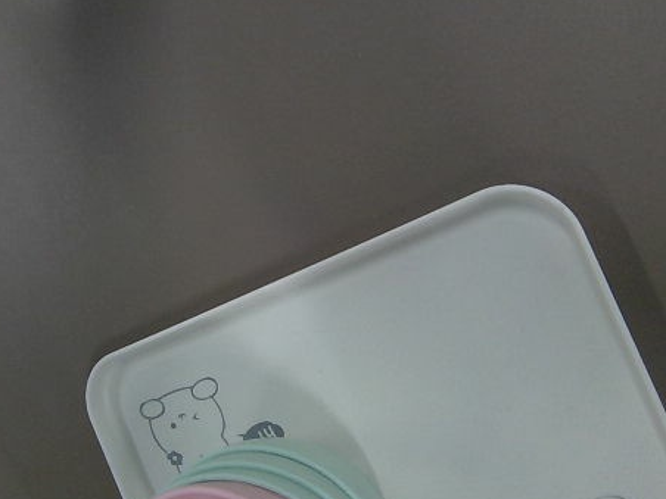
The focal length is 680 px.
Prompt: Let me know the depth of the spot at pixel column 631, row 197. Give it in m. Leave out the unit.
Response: 0.314

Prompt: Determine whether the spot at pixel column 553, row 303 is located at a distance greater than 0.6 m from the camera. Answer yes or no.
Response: no

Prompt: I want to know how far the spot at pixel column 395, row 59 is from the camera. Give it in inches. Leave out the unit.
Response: 13.4

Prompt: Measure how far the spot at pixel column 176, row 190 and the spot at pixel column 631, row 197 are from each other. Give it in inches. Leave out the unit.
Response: 9.4

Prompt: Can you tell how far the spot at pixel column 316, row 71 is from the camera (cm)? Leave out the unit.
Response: 35.5

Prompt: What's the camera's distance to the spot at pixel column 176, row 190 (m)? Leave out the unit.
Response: 0.391

